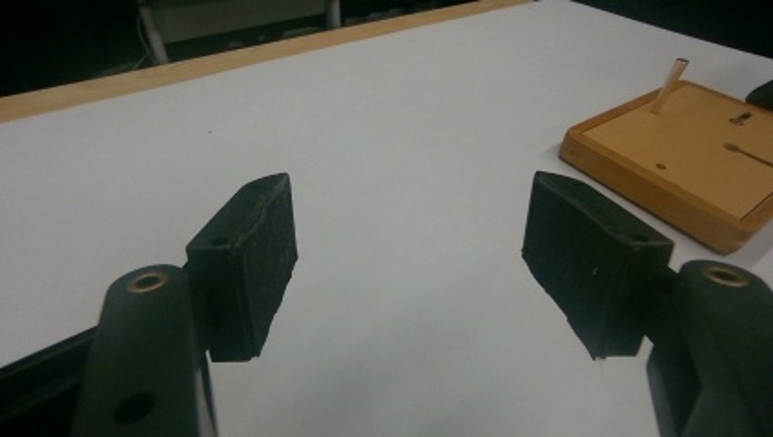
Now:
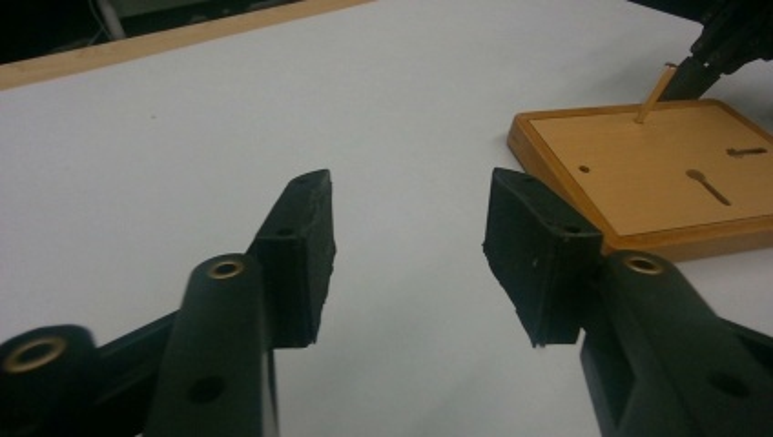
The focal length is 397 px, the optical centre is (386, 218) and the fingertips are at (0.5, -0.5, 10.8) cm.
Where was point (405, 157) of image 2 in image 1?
[451, 169]
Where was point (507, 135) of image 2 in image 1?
[560, 148]
